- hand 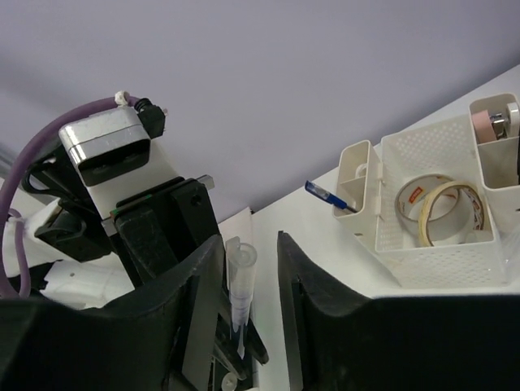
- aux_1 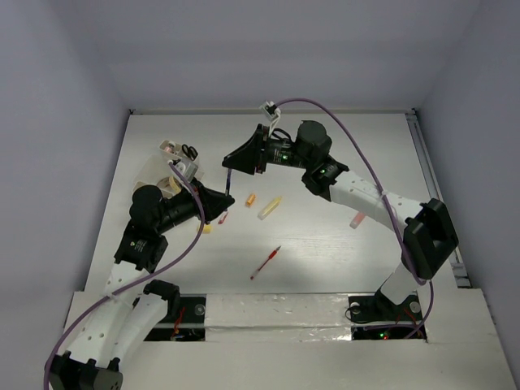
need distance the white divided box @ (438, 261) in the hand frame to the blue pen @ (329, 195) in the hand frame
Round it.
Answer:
14 centimetres
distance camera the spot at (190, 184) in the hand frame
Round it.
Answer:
22 centimetres
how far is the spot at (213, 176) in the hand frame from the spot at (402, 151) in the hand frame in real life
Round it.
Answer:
38 centimetres
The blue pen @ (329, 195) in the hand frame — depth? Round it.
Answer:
40 centimetres
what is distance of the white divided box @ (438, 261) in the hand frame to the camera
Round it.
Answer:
35 centimetres
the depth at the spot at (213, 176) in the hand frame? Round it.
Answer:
70 centimetres
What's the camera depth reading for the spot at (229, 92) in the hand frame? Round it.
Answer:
57 centimetres
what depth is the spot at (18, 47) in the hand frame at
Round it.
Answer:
50 centimetres
